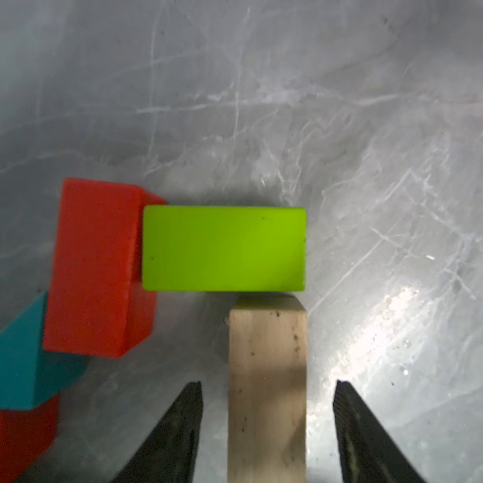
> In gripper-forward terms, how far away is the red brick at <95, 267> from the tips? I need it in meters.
0.021 m.
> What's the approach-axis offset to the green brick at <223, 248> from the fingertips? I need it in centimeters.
2.4 cm.
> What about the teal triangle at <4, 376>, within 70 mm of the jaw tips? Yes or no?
No.
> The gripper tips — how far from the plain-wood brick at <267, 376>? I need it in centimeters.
1.1 cm.
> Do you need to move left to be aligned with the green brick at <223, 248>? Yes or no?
Yes.
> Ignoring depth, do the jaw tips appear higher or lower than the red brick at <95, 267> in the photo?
Lower.
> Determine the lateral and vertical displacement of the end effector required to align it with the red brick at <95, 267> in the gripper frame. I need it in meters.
0.065 m to the left and 0.036 m up.
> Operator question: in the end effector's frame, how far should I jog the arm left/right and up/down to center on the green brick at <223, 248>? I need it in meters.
0.020 m to the left and 0.041 m up.
